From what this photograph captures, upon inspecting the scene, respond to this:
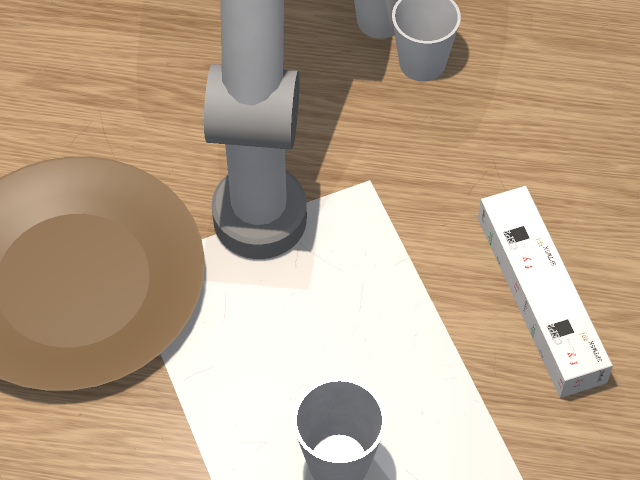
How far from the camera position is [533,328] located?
1.456 m

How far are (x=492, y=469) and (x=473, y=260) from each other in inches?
8.30

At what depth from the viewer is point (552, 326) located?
1.434 m

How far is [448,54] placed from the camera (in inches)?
62.72

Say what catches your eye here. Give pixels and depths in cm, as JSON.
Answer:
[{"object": "box", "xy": [544, 292], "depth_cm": 145.1}]

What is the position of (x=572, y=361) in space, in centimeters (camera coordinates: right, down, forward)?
(22.2, 10.7, 141.6)

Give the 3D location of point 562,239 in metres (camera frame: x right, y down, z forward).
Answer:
(0.230, 0.000, 1.522)

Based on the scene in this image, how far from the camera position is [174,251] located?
150.1 cm

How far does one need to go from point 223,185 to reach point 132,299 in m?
0.137

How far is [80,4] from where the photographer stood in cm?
167.0

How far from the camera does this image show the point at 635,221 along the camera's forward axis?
1532 millimetres

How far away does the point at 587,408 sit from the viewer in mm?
1432

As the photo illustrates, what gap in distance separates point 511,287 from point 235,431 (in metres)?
0.289

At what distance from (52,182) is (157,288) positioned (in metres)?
0.154

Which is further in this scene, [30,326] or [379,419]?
[30,326]

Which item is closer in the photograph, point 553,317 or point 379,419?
point 379,419

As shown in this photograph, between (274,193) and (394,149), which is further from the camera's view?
(394,149)

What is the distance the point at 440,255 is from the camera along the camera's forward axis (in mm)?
1514
